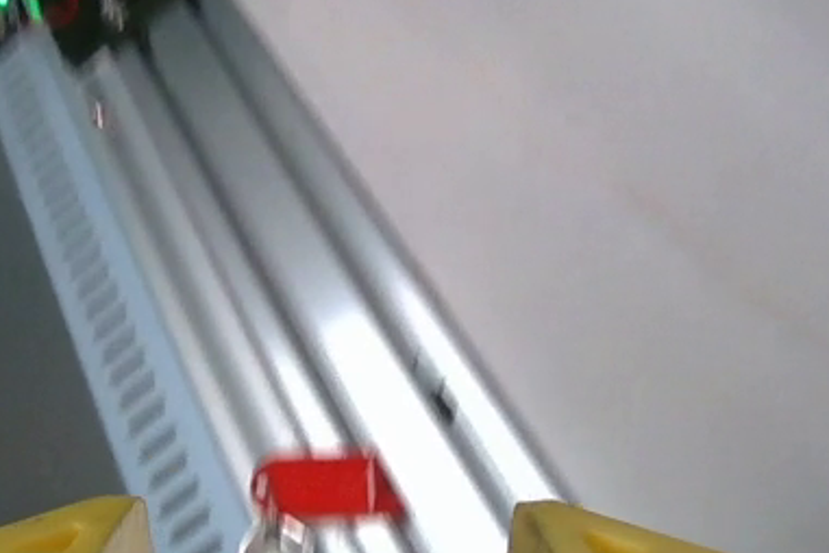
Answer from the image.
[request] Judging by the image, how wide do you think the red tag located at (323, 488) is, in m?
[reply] I'd estimate 0.020 m.
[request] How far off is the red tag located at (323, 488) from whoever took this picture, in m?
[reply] About 0.262 m.
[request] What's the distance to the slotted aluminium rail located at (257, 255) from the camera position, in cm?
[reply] About 31.0 cm.
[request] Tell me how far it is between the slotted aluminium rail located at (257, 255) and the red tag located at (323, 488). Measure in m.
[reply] I'd say 0.088 m.
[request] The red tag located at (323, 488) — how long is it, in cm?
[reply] close to 4.5 cm
